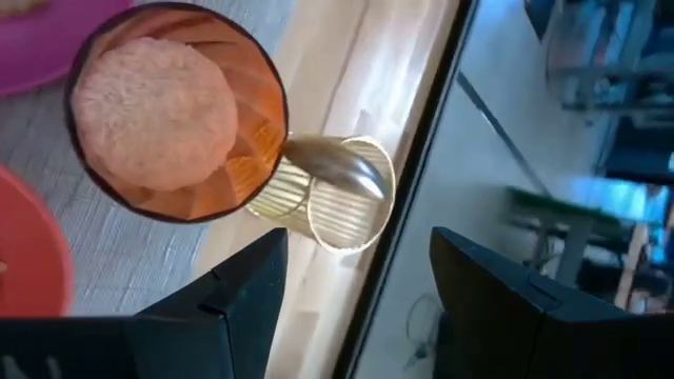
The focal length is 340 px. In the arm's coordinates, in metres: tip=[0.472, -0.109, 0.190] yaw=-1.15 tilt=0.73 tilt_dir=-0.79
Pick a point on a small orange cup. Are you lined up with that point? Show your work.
Small orange cup: pixel (175, 111)
Going straight down, the gripper lands at: (185, 189)
Gap right in the image ≈ -0.026 m
Gap up in the image ≈ 0.050 m
Image right, in the arm's axes = (cos(yaw), sin(yaw)) = (cos(-1.15), sin(-1.15)) = (0.408, -0.913)
Image up, in the arm's axes = (-sin(yaw), cos(yaw)) = (0.913, 0.408)
Move = gap right × image right + gap up × image up = -0.026 × (0.408, -0.913) + 0.050 × (0.913, 0.408) = (0.035, 0.044) m
Goal = tip + move = (0.472, -0.109) + (0.035, 0.044) = (0.507, -0.065) m
Length of the move = √(0.035² + 0.044²) = 0.056 m
Lined up (within 0.02 m)? 0.056 ≥ 0.02, so no
